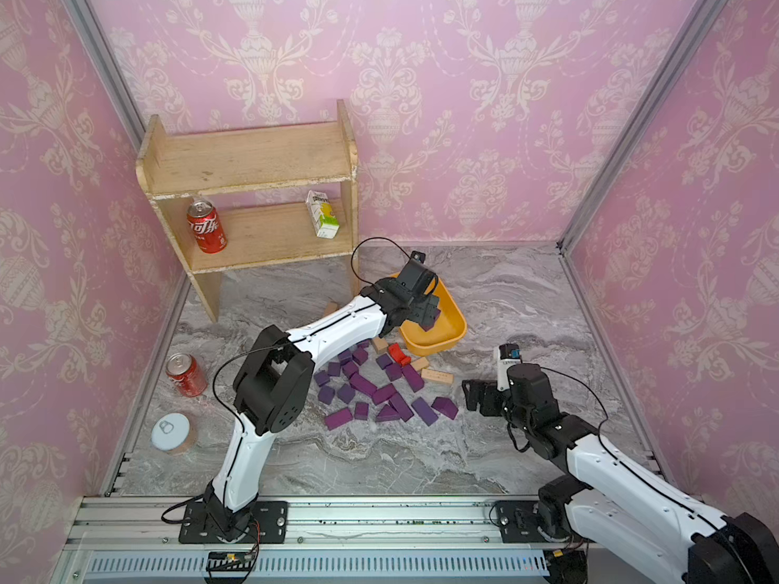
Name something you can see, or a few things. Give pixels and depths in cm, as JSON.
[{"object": "purple brick", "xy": [445, 406], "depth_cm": 88.0}, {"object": "purple brick", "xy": [427, 414], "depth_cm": 88.7}, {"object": "white round lid object", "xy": [170, 430], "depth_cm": 81.4}, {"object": "red cola can on shelf", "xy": [205, 223], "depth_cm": 83.9}, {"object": "small red brick", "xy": [395, 350], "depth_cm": 98.3}, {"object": "engraved natural wood brick", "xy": [426, 375], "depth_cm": 94.1}]
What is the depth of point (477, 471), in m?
0.82
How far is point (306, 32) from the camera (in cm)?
80.2
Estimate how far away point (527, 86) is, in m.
0.88
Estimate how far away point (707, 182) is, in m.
0.77
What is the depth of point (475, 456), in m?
0.84
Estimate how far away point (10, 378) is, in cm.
62.1
